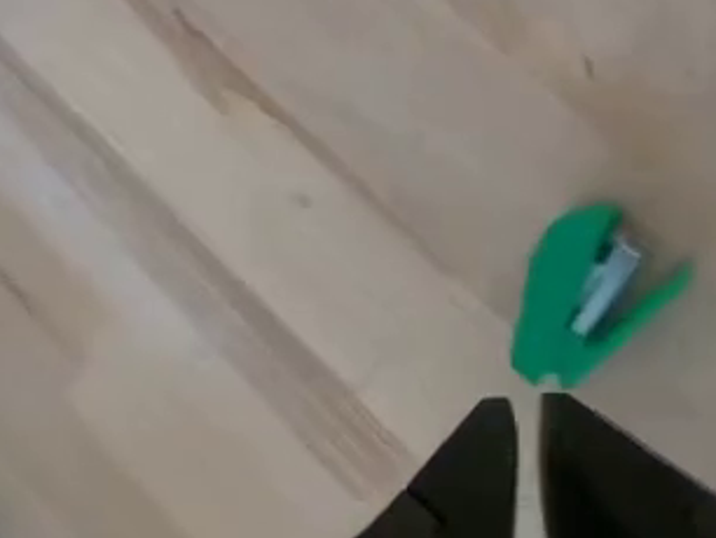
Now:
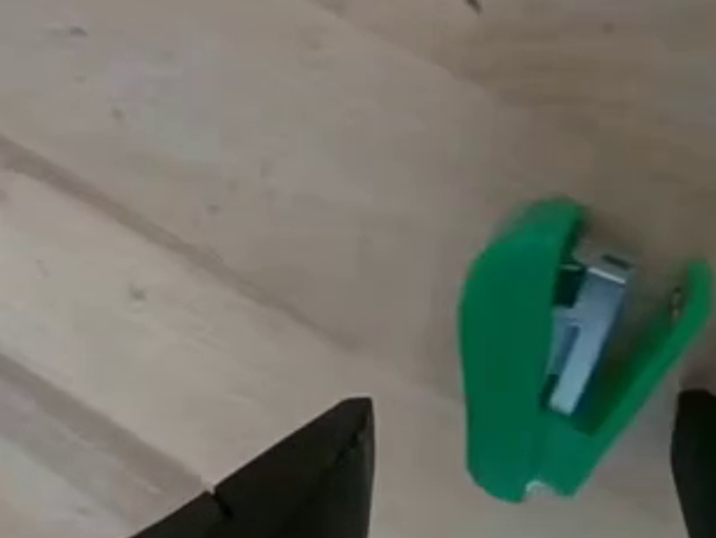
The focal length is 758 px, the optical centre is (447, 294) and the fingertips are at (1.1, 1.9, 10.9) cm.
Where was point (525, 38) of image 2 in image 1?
[616, 95]
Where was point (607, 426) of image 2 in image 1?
[603, 348]
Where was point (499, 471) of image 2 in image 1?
[529, 363]
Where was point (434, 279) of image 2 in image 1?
[516, 234]
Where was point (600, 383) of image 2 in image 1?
[606, 320]
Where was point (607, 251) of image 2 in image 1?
[632, 236]
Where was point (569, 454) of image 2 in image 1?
[576, 360]
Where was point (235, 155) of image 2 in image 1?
[401, 120]
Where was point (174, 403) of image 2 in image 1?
[301, 284]
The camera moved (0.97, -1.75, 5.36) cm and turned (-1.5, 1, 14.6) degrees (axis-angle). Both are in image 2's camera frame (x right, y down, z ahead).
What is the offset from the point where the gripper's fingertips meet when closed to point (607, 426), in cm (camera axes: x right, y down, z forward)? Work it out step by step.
Match in image 1: (603, 348)
Lens distortion: small
With the camera's turn undone = (603, 348) rotated by (1.5, -1, -14.6) degrees = (595, 289)
Shift in y = 289 - 426 = -137 px
Pixels from centre = 289 - 294 = -5 px
Depth = (focal length * move down - pixels from centre * move ahead) / shift = (758 * (-1.75) - (-5) * 5.36) / (-137) = (-1326.5 - (-26.8)) / (-137) = -1299.7 / (-137) = 9.5 cm
Right of the camera = (x - centre x) * depth / focal length = (607 - 447) * 9.5 / 758 = 2.0 cm
Down from the camera = (y - centre y) * depth / focal length = (426 - 294) * 9.5 / 758 = 1.7 cm
From the fingertips = (right, down, depth) - fingertips = (2.0, 1.7, 9.5) - (1.1, 1.9, 10.9) = (0.9, -0.2, -1.4) cm
Would closing now pinch that exact spot? yes
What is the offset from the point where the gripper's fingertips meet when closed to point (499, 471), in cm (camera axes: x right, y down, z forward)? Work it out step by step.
Match in image 1: (529, 363)
Lens distortion: small
With the camera's turn undone = (529, 363) rotated by (1.5, -1, -14.6) degrees = (528, 322)
Shift in y = 322 - 471 = -149 px
Pixels from centre = 322 - 294 = 28 px
Depth = (focal length * move down - pixels from centre * move ahead) / shift = (758 * (-1.75) - 28 * 5.36) / (-149) = (-1326.5 - 150.08) / (-149) = -1476.58 / (-149) = 9.9 cm
Right of the camera = (x - centre x) * depth / focal length = (499 - 447) * 9.9 / 758 = 0.7 cm
Down from the camera = (y - centre y) * depth / focal length = (471 - 294) * 9.9 / 758 = 2.3 cm
From the fingertips = (right, down, depth) - fingertips = (0.7, 2.3, 9.9) - (1.1, 1.9, 10.9) = (-0.4, 0.4, -1.0) cm
Would closing now pinch that exact spot? yes
